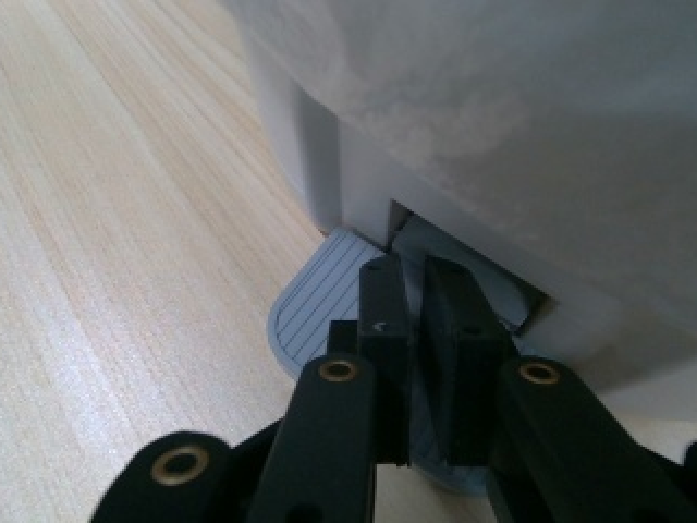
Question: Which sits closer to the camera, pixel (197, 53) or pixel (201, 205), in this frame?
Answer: pixel (201, 205)

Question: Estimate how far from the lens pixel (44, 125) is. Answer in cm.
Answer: 15.2 centimetres

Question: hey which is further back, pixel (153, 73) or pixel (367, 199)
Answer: pixel (153, 73)

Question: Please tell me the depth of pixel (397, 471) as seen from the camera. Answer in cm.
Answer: 10.6 centimetres

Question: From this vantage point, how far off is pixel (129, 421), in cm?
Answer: 11.3 centimetres

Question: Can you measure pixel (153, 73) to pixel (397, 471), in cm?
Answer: 14.8 centimetres

